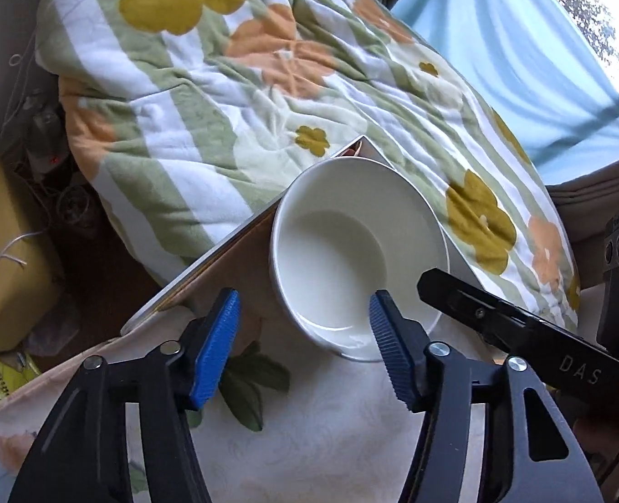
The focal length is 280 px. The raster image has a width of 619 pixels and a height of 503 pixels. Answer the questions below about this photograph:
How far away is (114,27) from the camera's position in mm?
244

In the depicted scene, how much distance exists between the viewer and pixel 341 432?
0.160 meters

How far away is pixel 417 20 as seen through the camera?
0.871 m

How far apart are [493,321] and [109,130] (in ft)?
1.602

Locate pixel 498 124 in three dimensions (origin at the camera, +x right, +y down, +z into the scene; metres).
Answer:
(0.655, -0.417, 0.722)

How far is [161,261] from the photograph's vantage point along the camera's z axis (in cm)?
37.3

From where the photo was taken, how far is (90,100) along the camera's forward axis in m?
0.283

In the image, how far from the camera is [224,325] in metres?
0.094

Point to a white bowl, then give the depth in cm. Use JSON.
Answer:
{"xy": [351, 259], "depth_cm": 17.3}

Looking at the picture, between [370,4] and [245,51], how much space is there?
1.933 feet

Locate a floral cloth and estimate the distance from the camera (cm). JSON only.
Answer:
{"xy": [306, 437], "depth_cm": 15.1}

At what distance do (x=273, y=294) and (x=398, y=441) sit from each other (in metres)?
0.152

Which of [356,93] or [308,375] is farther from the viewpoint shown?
[356,93]

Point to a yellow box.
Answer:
(16, 294)

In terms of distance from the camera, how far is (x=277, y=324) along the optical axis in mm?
163

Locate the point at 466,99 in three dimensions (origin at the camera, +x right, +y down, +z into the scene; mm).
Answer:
(472, -439, 643)

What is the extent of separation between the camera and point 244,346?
0.154 meters

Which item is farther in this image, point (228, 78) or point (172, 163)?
point (228, 78)

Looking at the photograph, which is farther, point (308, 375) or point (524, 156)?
point (524, 156)

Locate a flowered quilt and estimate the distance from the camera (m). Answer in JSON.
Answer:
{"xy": [224, 81], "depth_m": 0.403}

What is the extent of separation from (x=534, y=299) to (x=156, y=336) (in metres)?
0.882
